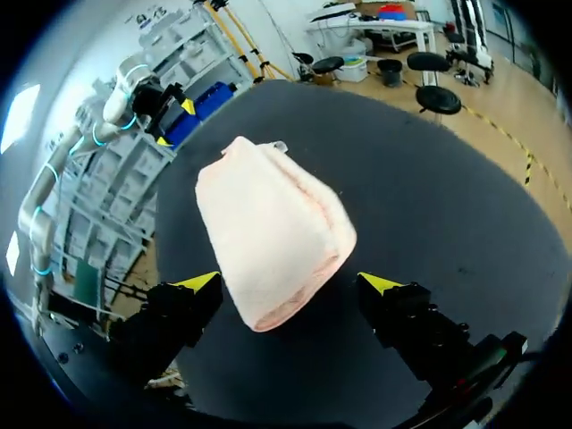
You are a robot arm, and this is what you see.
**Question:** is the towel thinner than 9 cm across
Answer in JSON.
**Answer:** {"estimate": false}

